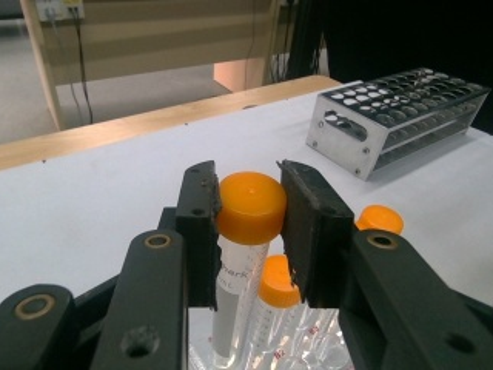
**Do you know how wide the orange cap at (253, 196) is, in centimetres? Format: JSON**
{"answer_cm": 1.8}

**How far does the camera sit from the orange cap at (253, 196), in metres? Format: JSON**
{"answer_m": 0.099}

